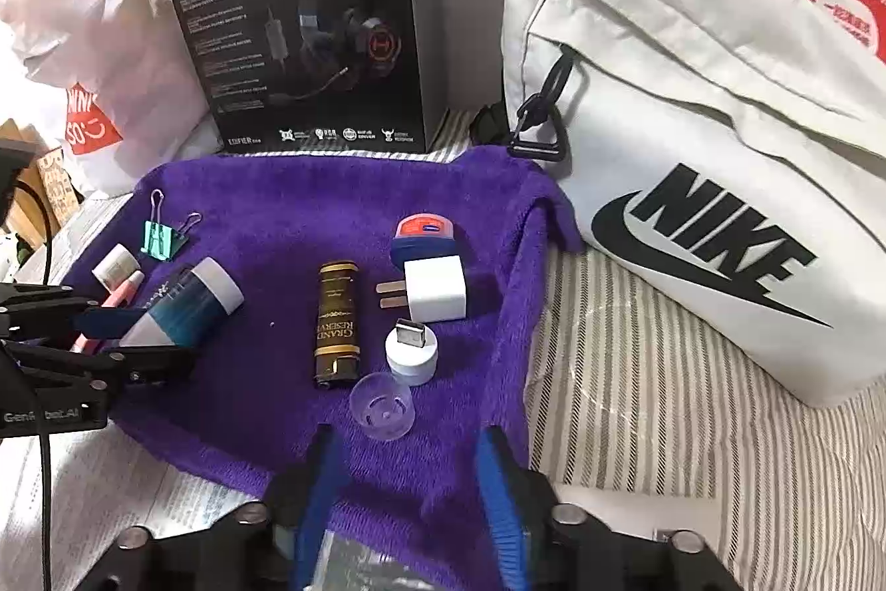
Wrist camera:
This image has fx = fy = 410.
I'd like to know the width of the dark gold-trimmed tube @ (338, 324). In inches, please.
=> The dark gold-trimmed tube @ (338, 324): about 0.9in.
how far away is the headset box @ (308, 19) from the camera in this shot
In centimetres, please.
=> The depth is 23.0cm.
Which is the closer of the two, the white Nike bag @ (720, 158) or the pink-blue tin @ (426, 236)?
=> The white Nike bag, it seems.
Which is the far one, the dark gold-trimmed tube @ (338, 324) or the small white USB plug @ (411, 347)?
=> The dark gold-trimmed tube is more distant.
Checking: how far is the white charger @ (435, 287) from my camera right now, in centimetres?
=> Somewhere near 19.4cm.
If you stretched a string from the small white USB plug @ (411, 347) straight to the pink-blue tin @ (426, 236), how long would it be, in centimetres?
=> The distance is about 7.2cm.
